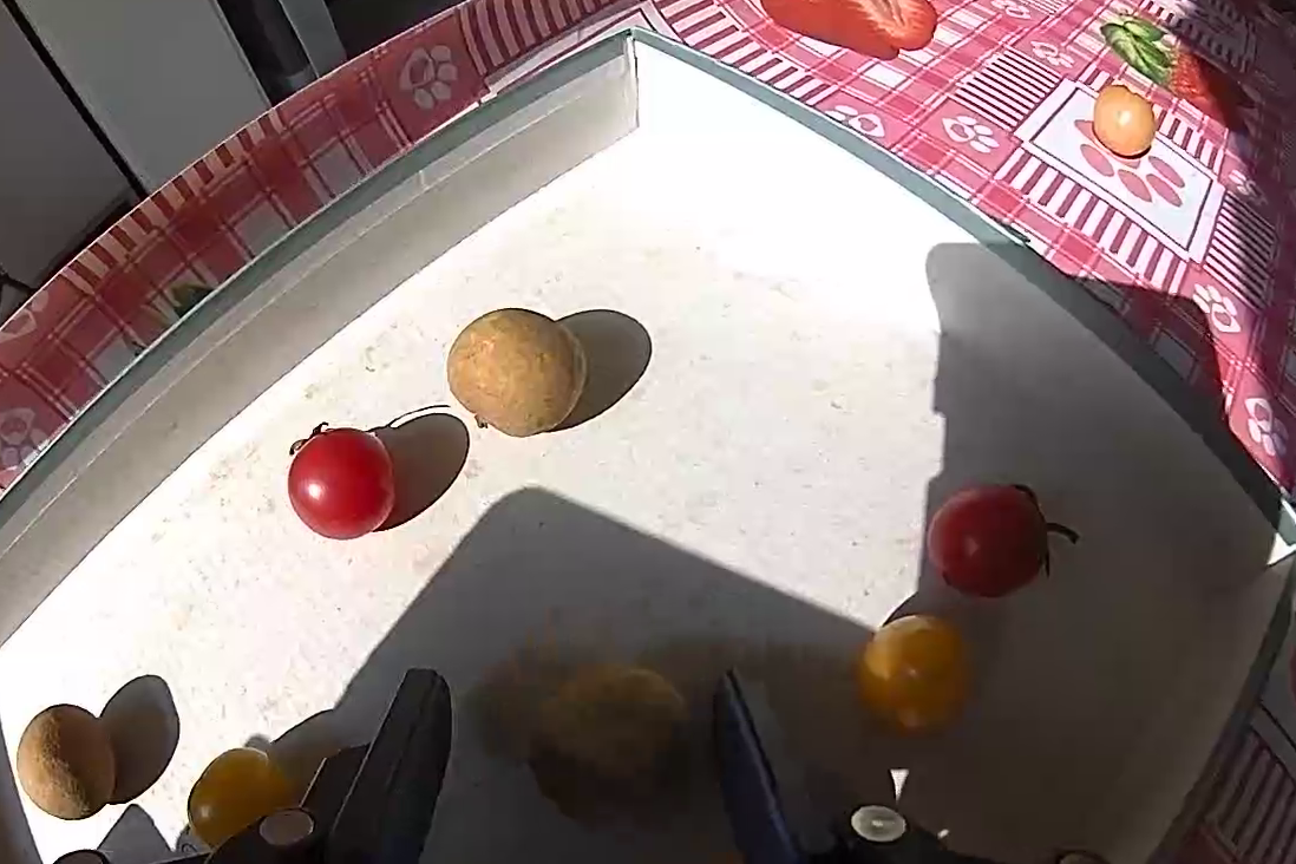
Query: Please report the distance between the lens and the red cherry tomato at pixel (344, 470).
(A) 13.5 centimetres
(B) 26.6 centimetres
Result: (A)
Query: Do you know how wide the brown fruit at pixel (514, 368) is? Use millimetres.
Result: 27 millimetres.
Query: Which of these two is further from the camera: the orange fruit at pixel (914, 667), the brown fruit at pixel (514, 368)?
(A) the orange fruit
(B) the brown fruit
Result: (B)
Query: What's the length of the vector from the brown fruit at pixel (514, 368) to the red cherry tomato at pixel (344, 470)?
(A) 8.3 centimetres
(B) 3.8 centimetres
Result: (B)
